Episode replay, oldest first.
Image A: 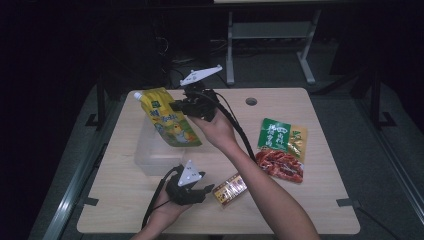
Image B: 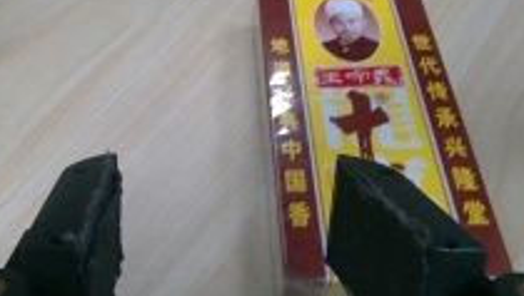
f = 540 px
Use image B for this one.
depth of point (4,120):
19.2 cm
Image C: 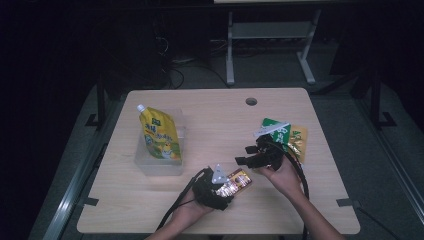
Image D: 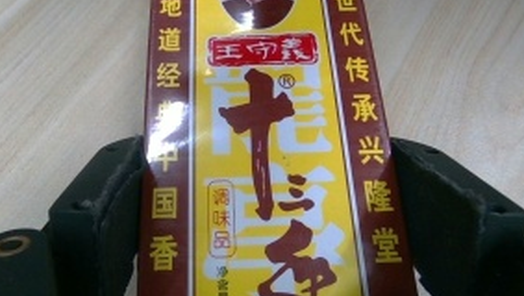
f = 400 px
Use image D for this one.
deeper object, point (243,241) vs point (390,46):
Point (390,46)
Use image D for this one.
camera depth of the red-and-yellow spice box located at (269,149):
8.8 cm
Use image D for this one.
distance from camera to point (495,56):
13.6 cm
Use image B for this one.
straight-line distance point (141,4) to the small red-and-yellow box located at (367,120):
11.7 cm
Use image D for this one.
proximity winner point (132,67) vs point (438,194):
Point (438,194)
